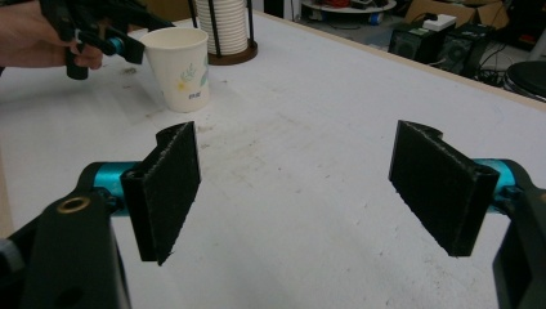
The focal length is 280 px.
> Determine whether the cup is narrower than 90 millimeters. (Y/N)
Y
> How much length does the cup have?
Approximately 99 millimeters
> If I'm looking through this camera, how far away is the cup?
Approximately 299 millimeters
